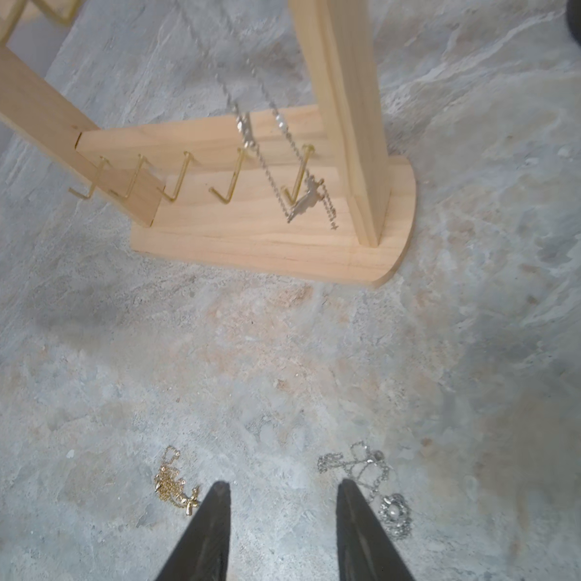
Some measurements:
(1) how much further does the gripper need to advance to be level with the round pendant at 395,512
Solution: Roughly 53mm.
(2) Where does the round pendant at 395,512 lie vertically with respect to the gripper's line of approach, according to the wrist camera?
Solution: 88mm down in the tool frame.
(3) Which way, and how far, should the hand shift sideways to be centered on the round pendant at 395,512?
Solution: Should be 62mm right.
